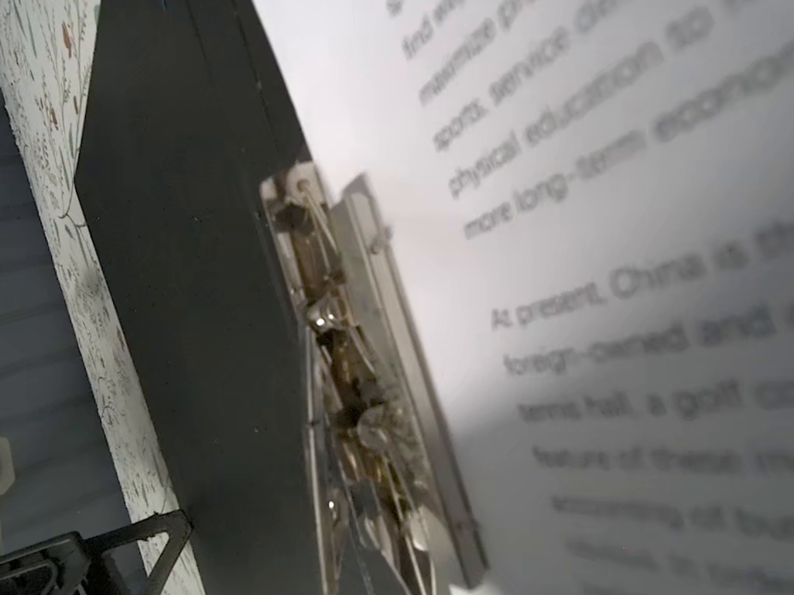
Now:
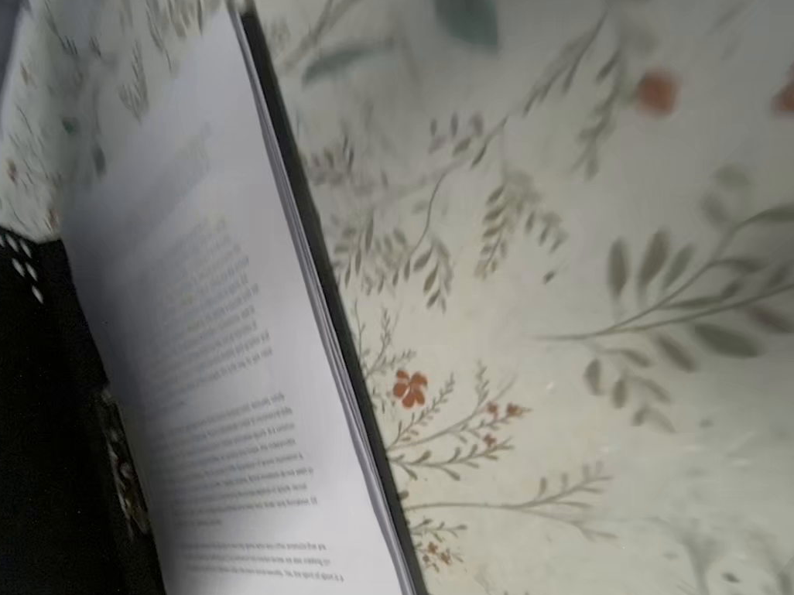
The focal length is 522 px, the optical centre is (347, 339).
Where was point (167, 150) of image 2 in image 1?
out of view
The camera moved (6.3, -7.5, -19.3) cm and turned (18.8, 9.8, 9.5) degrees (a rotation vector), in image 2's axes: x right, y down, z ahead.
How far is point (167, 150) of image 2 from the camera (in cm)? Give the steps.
Match in image 1: out of view, so can't triangulate
Estimated depth ≈ 26.4 cm
